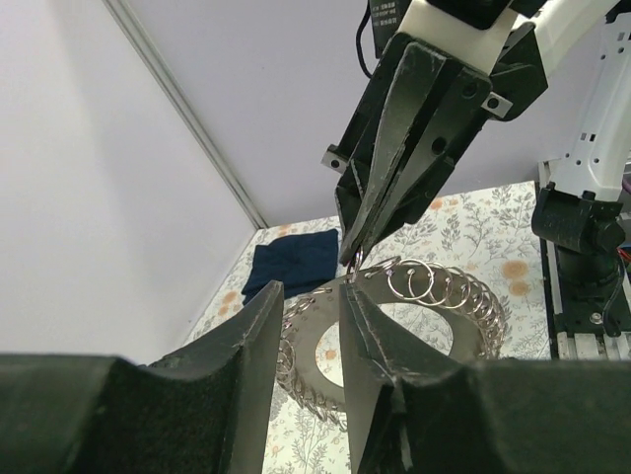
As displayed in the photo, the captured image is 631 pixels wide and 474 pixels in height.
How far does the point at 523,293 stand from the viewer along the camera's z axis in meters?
0.561

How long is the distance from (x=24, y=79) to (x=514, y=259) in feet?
2.918

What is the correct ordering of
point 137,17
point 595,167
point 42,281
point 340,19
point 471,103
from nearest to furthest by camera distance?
point 471,103 → point 595,167 → point 42,281 → point 340,19 → point 137,17

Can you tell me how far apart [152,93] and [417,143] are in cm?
86.2

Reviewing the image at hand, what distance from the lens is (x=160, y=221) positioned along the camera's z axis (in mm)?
864

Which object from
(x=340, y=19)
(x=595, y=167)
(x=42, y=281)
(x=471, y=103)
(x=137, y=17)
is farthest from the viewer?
(x=137, y=17)

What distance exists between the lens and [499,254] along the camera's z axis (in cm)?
63.7

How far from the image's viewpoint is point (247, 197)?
109.5 cm

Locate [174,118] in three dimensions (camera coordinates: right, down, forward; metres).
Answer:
(-0.351, -0.304, 0.931)

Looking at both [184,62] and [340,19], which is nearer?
[340,19]

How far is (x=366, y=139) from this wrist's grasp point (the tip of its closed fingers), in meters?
0.125

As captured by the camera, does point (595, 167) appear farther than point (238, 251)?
No

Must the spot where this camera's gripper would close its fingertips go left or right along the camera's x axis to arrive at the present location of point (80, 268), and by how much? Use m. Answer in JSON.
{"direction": "left", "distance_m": 0.438}

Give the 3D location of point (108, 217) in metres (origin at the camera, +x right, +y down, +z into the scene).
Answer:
(-0.419, -0.050, 0.764)

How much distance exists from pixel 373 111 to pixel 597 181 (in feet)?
1.132

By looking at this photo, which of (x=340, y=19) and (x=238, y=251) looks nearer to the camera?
(x=340, y=19)

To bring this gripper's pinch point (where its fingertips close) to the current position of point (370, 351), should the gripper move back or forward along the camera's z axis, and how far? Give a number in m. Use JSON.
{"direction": "back", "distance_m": 0.068}

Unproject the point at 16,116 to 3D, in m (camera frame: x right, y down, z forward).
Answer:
(-0.515, -0.216, 0.646)

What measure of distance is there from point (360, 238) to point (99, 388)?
16.9 cm

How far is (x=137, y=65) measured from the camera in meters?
0.857

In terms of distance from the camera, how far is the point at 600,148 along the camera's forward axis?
1.394 feet

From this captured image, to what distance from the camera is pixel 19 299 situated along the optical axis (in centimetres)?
61.8

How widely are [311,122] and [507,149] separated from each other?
1.394 feet

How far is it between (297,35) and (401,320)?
23.13 inches

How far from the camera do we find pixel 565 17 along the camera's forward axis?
31.4cm

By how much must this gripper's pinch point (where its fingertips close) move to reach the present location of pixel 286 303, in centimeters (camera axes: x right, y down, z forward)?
(-6.1, 10.6, 63.6)

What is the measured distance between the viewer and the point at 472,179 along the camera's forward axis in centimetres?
84.6
